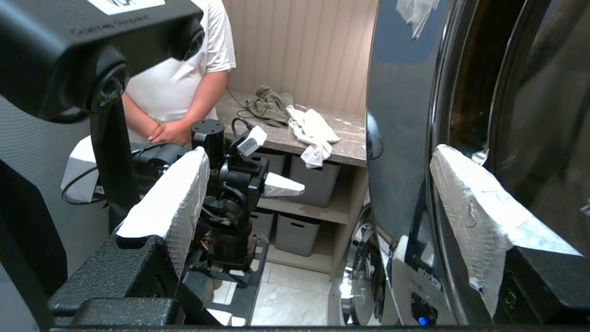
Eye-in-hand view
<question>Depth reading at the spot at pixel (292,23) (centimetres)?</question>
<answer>148 cm</answer>
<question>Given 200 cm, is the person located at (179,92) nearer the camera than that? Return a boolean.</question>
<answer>true</answer>
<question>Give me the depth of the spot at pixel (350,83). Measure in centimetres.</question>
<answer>159 cm</answer>
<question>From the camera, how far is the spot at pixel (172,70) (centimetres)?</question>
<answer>103 cm</answer>
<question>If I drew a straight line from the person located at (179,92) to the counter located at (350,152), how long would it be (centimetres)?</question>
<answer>72 cm</answer>
